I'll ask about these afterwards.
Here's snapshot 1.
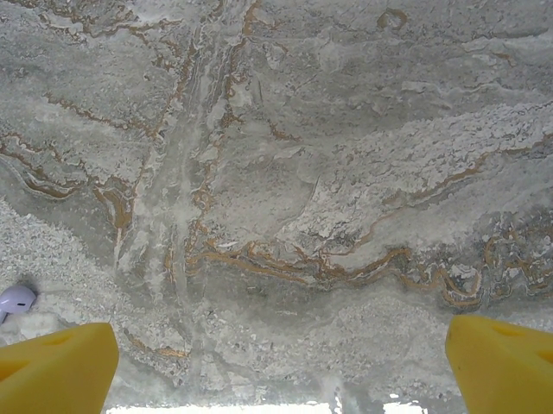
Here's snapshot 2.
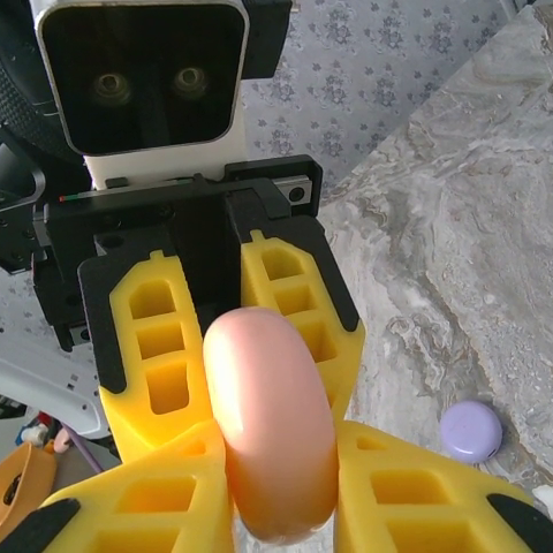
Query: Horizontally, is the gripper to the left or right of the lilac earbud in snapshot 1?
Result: Right.
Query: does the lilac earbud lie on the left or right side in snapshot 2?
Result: Right.
